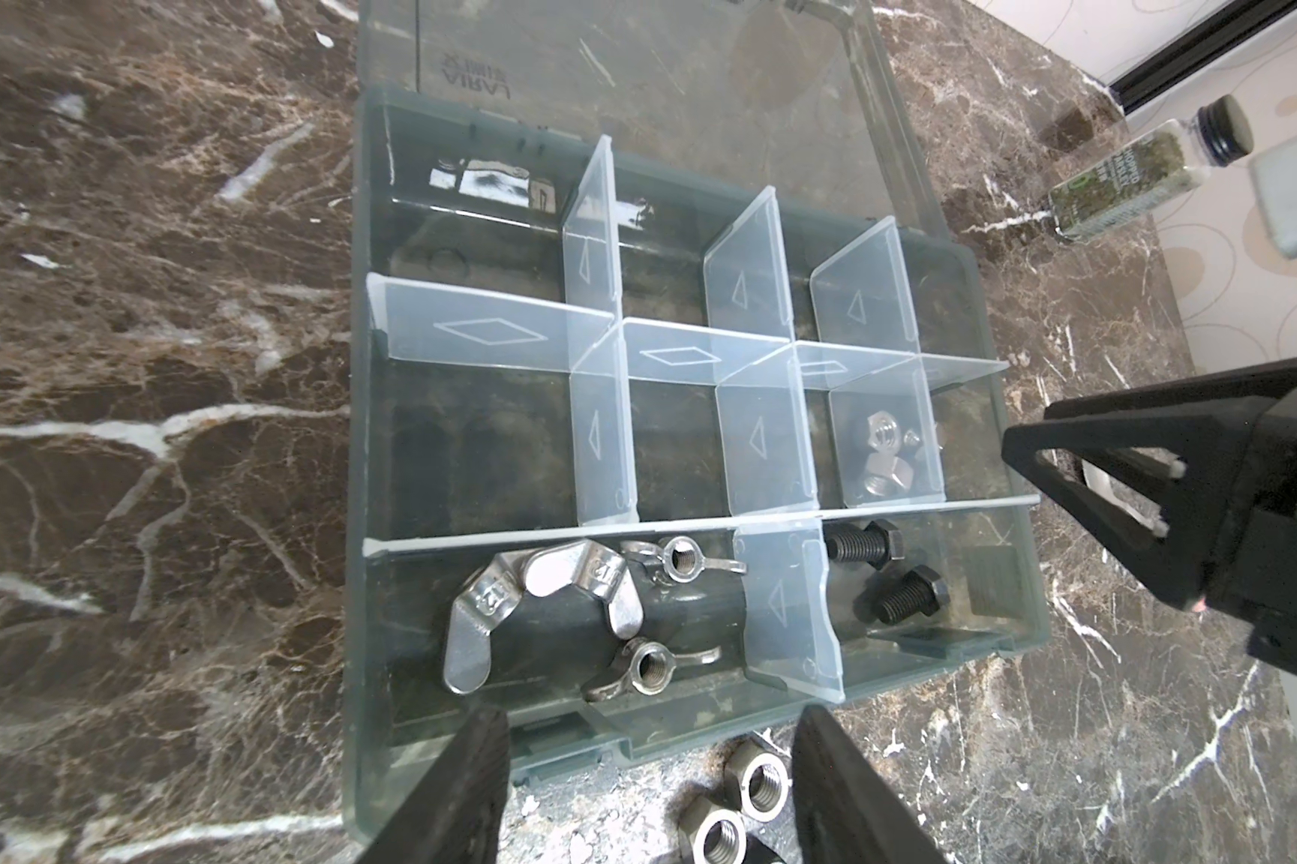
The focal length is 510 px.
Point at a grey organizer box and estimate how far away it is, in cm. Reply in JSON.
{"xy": [552, 417], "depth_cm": 20.8}
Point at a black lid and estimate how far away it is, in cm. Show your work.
Location: (1222, 123)
Endpoints: (1210, 104), (1240, 158)
Size in pixels = √((1240 − 1210)² + (158 − 104)²) = 62 px
True size ≈ 4.0 cm
Depth = focal length × true size / size in pixels = 510 × 4.0 / 62 = 32.9 cm
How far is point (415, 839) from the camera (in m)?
0.064
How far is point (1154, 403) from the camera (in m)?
0.203
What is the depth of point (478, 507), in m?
0.189
